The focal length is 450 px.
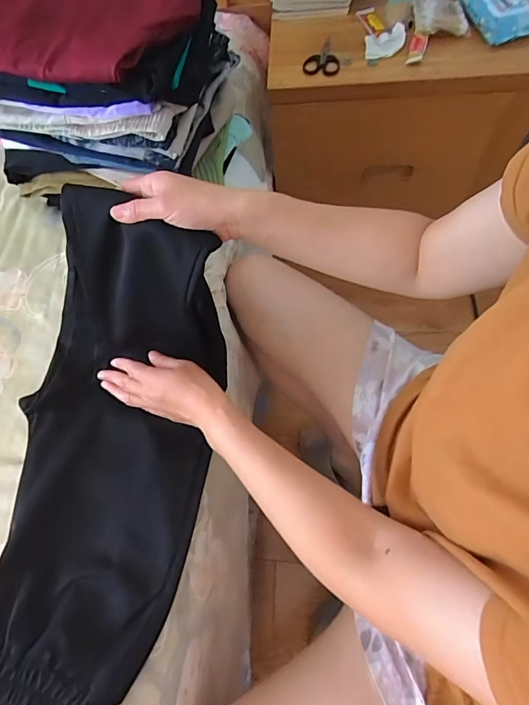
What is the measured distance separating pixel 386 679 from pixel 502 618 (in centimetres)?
31.2

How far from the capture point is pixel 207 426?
0.50 meters

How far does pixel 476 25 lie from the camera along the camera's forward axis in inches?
30.53

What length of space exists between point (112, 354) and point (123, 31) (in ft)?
1.25

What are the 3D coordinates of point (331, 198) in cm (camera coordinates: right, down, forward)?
(15.4, -35.8, 104.0)

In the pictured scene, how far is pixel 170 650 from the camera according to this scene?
0.48 meters

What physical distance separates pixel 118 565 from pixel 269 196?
42.6cm

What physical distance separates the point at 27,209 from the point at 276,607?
0.85 metres

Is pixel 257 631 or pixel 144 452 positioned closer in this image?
pixel 144 452

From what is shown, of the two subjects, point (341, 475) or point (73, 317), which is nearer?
point (73, 317)

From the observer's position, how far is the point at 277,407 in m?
0.94

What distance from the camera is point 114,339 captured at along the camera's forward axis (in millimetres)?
565

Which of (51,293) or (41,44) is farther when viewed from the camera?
(51,293)

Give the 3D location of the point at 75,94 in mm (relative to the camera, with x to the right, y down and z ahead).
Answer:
(-231, -315, 524)

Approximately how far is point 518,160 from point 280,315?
1.324 ft

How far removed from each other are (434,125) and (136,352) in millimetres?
703

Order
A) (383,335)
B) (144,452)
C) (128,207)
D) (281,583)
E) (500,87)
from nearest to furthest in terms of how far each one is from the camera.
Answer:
(128,207), (144,452), (383,335), (500,87), (281,583)

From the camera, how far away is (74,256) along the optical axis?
1.677 feet

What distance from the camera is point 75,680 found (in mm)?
441

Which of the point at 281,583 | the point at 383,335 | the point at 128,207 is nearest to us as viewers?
the point at 128,207

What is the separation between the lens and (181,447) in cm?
54.8

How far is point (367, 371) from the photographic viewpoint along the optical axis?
0.64m

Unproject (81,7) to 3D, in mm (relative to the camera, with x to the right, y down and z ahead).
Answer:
(-210, -397, 489)
